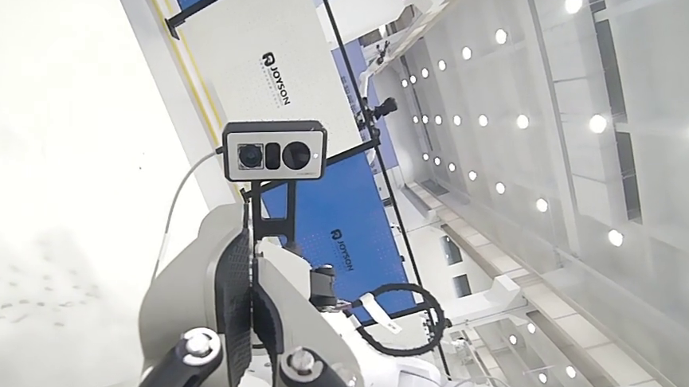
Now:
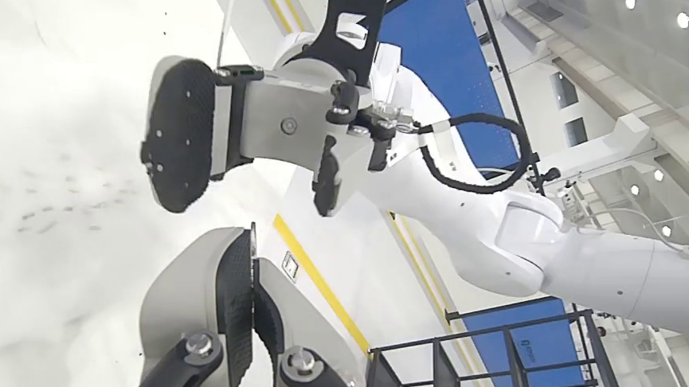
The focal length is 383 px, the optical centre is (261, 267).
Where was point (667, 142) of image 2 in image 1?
[536, 300]
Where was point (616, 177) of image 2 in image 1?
[497, 327]
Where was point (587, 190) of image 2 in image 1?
[474, 337]
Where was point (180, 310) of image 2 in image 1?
moved
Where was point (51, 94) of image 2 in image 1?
[45, 204]
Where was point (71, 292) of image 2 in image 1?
[28, 382]
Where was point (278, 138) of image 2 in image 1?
hidden
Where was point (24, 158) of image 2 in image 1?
[13, 255]
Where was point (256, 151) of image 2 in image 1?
hidden
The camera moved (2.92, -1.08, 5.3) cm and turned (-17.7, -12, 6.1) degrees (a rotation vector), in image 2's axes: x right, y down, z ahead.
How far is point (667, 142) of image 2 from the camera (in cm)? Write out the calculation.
In image 1: (536, 300)
Lens distortion: too large to triangulate
Estimated depth ≈ 406.2 cm
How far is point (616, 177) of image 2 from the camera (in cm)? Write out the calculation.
In image 1: (497, 327)
Lens distortion: too large to triangulate
Estimated depth ≈ 501.2 cm
